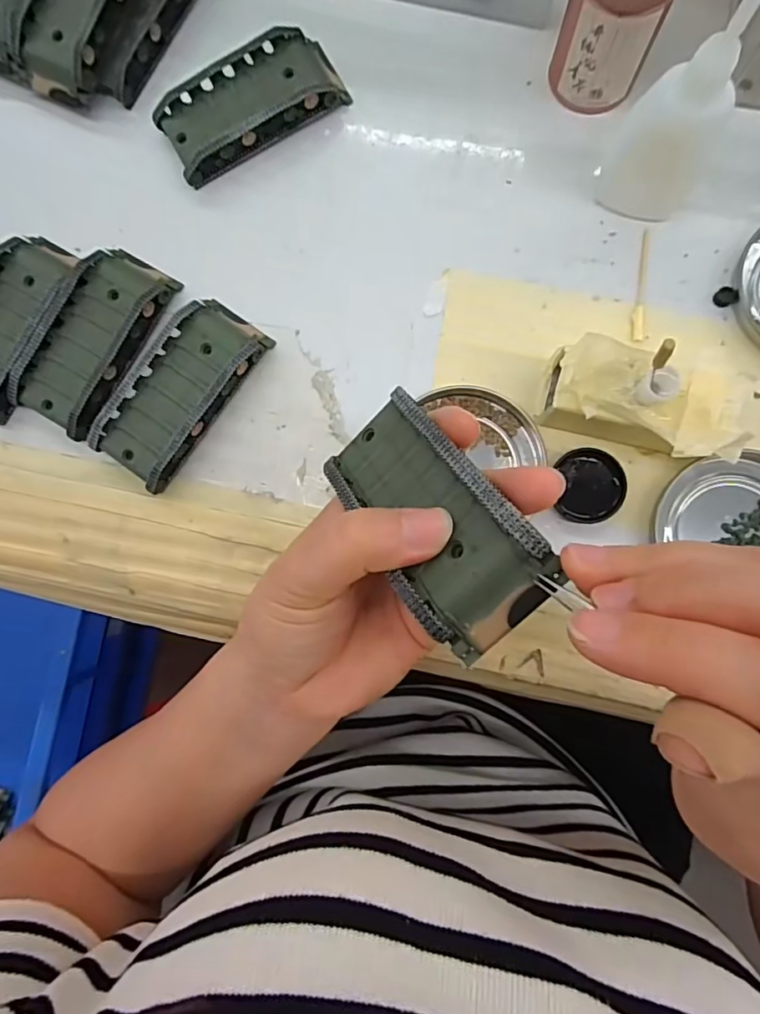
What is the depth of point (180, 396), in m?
0.27
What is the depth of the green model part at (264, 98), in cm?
28.9
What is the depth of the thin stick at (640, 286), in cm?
27.4
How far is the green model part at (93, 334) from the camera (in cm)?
28.1
